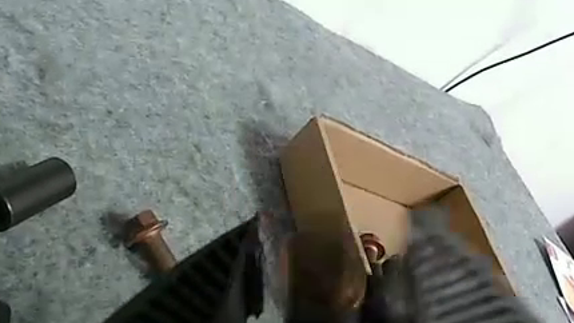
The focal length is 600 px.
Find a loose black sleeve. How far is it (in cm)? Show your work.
Pixel: (27, 191)
Opposite edges: (13, 170), (35, 214)
Size in the image = √((35 - 13)² + (214 - 170)²) = 49 px
Physical size ≈ 1.8 cm
Distance from the camera = focal length · physical size / size in the image = 600 · 1.8 / 49 = 22.0 cm
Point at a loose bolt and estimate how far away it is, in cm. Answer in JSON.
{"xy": [150, 236], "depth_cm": 25.2}
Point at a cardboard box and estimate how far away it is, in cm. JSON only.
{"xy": [321, 176], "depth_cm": 33.7}
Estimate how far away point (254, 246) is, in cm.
12.5
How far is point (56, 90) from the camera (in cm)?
28.5
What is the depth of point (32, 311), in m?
0.209
